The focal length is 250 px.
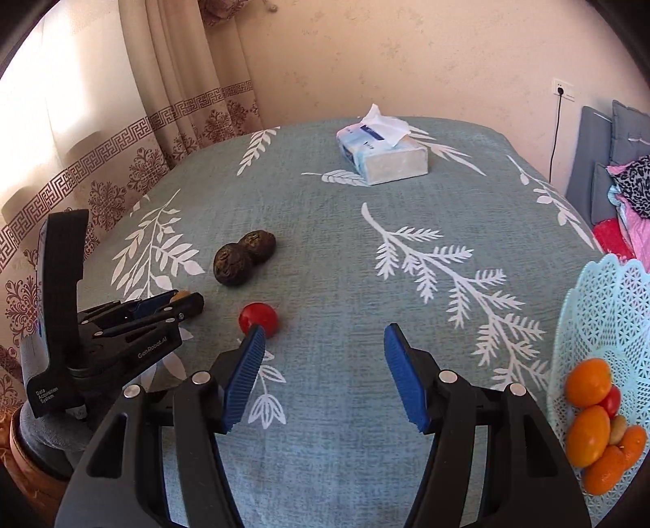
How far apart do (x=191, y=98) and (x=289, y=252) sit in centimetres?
75.1

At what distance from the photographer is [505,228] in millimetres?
219

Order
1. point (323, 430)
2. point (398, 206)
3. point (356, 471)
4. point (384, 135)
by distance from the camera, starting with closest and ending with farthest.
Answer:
point (356, 471)
point (323, 430)
point (398, 206)
point (384, 135)

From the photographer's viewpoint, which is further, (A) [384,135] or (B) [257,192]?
(B) [257,192]

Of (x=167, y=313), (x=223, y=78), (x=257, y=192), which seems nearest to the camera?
(x=167, y=313)

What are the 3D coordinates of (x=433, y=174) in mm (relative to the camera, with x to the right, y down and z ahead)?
(153, -127, 304)

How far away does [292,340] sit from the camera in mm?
184

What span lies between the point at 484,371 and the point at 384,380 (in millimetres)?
72

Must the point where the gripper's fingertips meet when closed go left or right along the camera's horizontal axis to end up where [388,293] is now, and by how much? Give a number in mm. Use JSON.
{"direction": "right", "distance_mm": 53}

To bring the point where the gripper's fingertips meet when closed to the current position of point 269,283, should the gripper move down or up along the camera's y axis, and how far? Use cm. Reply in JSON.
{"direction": "up", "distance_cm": 2.1}

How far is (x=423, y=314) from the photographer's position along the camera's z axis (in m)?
0.177

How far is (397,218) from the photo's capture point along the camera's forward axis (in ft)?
0.834

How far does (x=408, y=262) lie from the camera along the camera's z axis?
0.213 meters

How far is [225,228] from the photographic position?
0.299 metres

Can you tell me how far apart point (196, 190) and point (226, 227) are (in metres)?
0.174

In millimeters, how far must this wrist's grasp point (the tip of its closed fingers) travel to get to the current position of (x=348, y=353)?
50

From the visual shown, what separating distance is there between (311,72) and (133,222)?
3.080 feet

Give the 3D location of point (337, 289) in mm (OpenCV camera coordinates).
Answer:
(13, 19, 209)

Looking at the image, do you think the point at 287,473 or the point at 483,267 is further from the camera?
the point at 483,267

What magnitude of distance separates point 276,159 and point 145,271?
0.936ft

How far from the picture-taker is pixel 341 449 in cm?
12.2

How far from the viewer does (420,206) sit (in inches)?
10.30

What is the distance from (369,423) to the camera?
0.132 metres

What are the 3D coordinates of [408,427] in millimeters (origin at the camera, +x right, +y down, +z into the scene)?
(53, 99, 125)

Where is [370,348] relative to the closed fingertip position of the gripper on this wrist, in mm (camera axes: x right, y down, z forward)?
(33, 22, 39)

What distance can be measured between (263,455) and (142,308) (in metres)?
0.160
